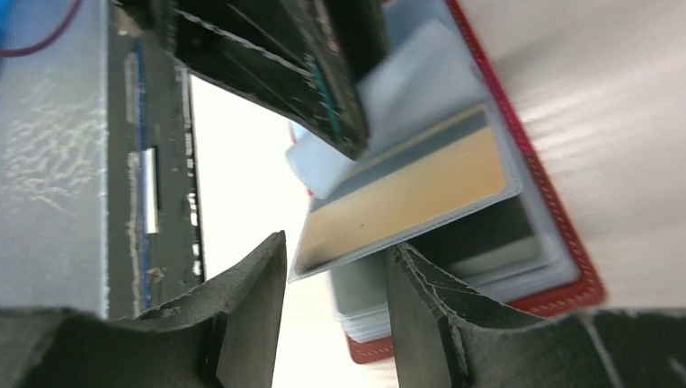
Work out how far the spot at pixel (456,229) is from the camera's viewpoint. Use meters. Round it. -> Maybe 0.14 m.
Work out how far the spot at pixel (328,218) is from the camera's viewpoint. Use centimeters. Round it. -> It's roughly 16 cm from the lens.
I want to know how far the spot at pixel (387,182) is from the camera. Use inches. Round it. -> Roughly 6 in.
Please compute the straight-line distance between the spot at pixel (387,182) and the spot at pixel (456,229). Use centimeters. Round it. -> Best guess: 3 cm.
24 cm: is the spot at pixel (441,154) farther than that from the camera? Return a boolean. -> false
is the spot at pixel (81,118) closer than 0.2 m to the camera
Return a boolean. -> false
